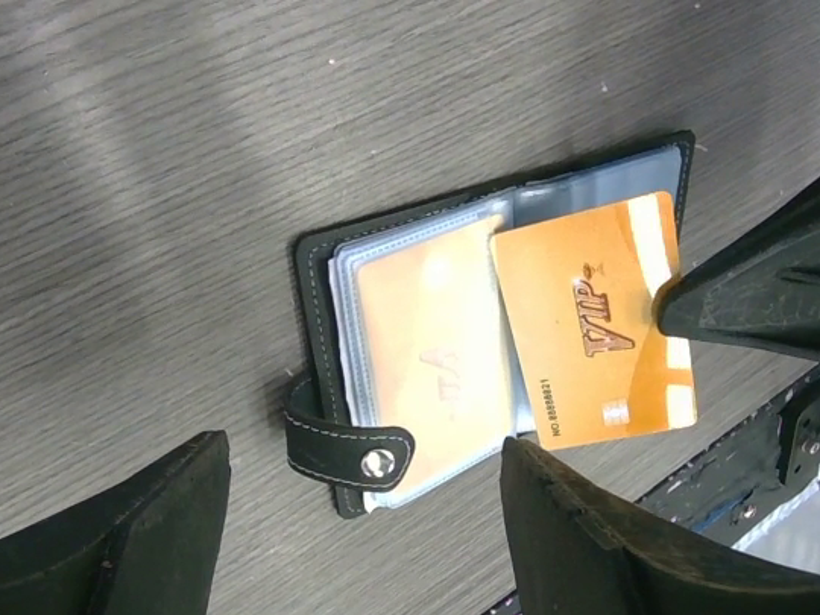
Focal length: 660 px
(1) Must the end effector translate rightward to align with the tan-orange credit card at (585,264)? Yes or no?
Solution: Yes.
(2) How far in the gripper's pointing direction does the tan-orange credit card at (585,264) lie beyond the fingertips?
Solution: Roughly 7.3 centimeters.
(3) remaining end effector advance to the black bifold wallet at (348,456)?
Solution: 1.7 centimeters in the pointing direction.
